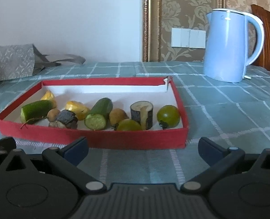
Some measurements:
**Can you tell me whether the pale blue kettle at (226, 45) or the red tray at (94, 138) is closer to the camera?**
The red tray.

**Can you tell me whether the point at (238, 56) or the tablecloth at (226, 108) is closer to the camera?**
The tablecloth at (226, 108).

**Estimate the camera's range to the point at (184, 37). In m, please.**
0.684 m.

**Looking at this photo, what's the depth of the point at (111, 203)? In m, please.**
0.049 m.

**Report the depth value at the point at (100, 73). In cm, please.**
51.5 cm.

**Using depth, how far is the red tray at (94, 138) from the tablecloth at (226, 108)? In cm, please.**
26.7 cm.

